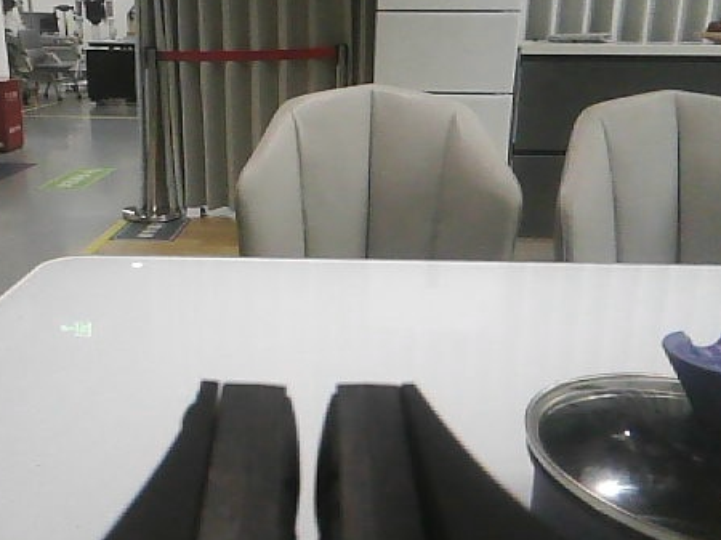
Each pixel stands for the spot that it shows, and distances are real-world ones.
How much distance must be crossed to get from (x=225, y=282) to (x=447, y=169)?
0.637 m

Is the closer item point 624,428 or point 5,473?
point 624,428

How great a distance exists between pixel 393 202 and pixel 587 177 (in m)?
0.327

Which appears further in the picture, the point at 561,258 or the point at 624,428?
the point at 561,258

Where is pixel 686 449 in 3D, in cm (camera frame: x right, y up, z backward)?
(13.6, -7.5, -34.2)

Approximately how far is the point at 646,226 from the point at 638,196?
0.179ft

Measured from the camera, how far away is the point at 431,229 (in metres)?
1.391

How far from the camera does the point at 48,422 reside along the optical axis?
0.541 metres

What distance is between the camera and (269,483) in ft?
0.295

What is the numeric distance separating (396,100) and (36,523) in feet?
3.620

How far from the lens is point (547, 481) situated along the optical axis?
1.130 ft

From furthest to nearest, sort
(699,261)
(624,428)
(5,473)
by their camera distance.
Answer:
(699,261), (5,473), (624,428)

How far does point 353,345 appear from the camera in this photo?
0.697 meters

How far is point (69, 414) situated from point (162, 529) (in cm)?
51.5

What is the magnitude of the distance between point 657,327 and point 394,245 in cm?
69.5

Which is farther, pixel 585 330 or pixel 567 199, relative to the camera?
pixel 567 199

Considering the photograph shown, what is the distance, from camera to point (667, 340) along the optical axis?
1.186 ft

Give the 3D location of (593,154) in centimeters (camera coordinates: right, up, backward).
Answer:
(38.9, 19.4, -134.4)

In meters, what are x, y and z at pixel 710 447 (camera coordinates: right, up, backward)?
(0.145, -0.074, -0.342)

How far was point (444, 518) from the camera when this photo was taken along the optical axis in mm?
83

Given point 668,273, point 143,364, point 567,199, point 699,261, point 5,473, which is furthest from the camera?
point 699,261

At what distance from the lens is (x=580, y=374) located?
65.6 cm

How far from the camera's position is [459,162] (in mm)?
1359
